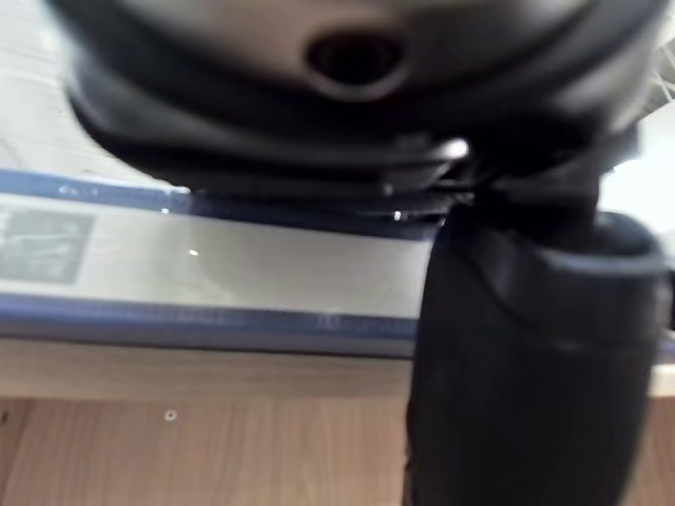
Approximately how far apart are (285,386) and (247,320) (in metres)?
0.026

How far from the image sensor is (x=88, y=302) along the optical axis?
0.074m

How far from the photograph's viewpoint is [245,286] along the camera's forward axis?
81mm

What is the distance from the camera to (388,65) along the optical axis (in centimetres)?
4.4

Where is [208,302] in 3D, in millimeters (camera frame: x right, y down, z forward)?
(-36, 7, 78)

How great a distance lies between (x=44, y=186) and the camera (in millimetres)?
81

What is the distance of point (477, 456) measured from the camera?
0.060m

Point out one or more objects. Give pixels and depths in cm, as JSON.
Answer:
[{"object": "grey print block", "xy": [43, 244], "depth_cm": 7.7}, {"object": "pale strip", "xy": [232, 277], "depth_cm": 8.1}]

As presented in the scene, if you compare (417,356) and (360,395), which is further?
(360,395)

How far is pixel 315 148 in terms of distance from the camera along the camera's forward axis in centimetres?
5.2

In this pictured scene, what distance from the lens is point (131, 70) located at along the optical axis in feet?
0.149

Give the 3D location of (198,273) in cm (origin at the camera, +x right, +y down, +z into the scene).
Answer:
(-3.9, 0.0, 8.0)

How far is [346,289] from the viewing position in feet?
0.280

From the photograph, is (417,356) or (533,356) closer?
(533,356)

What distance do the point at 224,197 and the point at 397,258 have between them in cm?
5.2

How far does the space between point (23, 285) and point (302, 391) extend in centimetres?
7.4

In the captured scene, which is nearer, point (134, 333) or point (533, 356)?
point (533, 356)
